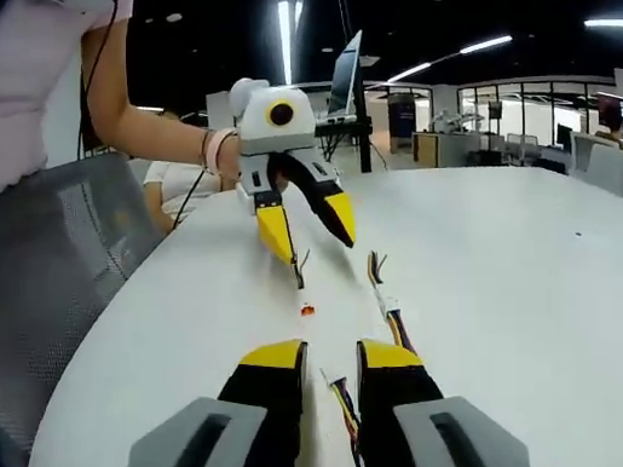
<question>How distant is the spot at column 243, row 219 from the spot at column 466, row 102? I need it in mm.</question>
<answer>It's about 6972 millimeters.</answer>
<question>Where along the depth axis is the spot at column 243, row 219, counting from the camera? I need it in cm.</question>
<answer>40.4 centimeters from the camera.</answer>
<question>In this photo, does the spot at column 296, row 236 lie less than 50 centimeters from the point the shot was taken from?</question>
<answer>yep</answer>
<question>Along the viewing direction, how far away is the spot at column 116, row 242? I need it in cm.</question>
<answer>It's roughly 26.8 centimeters from the lens.</answer>
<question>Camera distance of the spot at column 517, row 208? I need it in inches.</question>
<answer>I'd estimate 12.8 inches.</answer>
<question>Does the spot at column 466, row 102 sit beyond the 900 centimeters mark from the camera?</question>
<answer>nope</answer>
